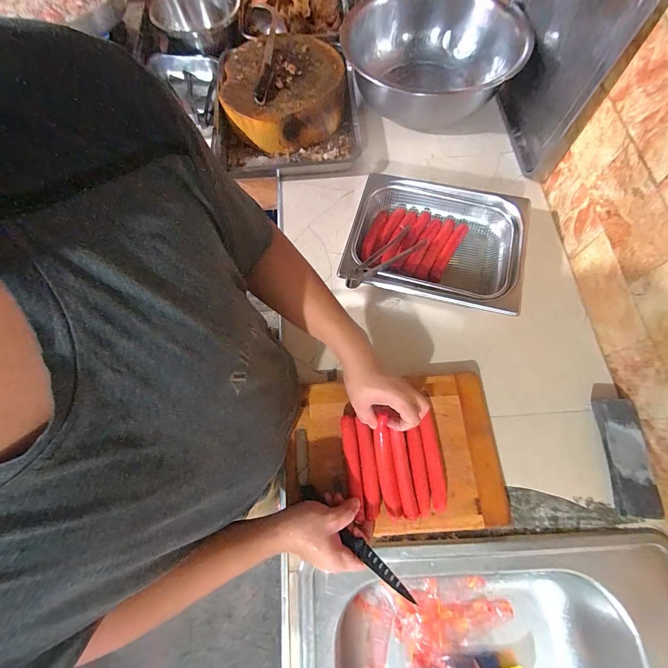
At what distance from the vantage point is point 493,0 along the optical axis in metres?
0.76

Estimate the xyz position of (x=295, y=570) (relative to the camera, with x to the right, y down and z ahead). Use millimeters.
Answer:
(-58, 350, 474)

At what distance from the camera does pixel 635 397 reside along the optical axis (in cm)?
52.6

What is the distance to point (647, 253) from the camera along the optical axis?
497mm

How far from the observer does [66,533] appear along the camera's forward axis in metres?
0.18

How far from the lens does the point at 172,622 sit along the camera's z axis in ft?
3.83

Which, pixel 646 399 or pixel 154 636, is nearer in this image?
pixel 646 399

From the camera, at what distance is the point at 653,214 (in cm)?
48.2

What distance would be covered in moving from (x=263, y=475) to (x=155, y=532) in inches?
7.12

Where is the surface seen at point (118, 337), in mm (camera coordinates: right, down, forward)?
(-121, 2, 181)

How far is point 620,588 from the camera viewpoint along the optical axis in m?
0.45

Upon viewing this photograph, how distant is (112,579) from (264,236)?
0.35 m

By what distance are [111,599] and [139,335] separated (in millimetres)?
227

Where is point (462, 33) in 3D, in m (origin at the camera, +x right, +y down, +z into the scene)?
(0.325, -0.764, 0.832)

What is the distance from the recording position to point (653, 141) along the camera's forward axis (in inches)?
18.65

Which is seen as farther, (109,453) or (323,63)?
(323,63)

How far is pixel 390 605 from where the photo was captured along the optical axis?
1.804 feet

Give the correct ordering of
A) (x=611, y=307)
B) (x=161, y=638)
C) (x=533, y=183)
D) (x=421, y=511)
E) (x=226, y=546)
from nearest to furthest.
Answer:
(x=226, y=546) < (x=421, y=511) < (x=611, y=307) < (x=533, y=183) < (x=161, y=638)

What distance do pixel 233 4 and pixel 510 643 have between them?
1.57 m

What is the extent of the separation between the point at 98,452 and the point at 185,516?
0.408ft

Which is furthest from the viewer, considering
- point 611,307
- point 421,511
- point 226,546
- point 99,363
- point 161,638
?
point 161,638

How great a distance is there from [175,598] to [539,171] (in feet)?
3.19
